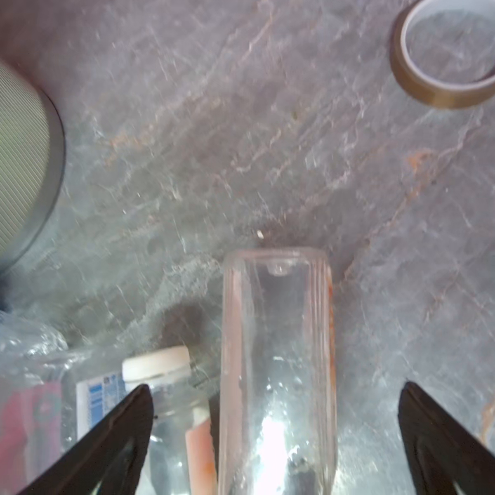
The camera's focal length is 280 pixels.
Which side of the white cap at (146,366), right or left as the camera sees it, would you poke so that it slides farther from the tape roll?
right
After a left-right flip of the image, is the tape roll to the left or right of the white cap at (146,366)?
left
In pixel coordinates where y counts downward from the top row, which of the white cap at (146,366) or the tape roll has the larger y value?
the white cap
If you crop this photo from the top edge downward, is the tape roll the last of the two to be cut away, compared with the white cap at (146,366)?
no
